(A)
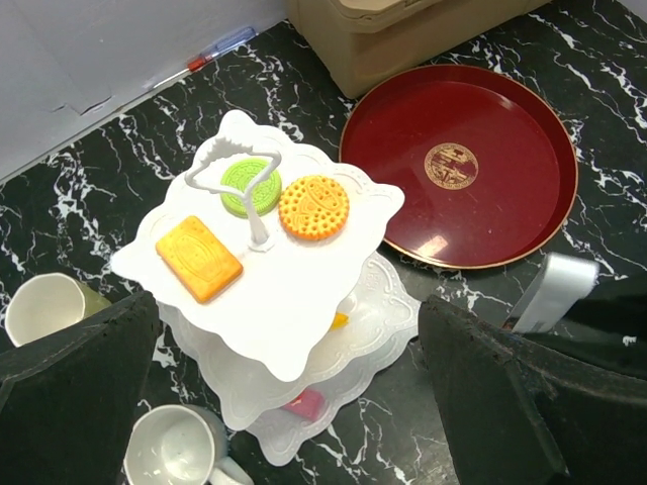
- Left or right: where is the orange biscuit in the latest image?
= left
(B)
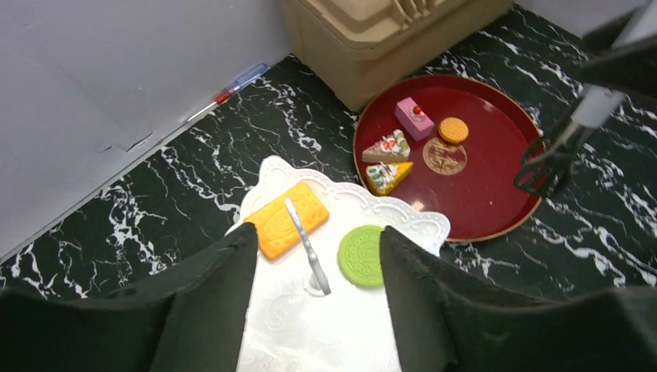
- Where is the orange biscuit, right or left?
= right
